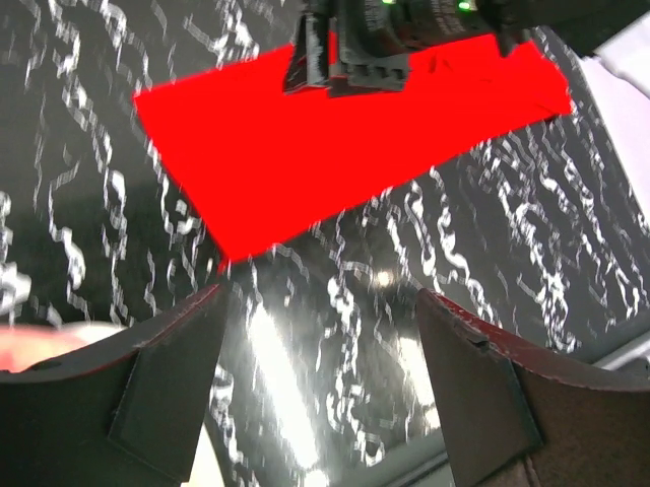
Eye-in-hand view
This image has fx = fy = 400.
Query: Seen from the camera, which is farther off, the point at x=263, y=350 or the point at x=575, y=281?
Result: point at x=575, y=281
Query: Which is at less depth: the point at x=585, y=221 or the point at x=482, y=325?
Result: point at x=482, y=325
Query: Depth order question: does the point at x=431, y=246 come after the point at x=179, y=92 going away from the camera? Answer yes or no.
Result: yes
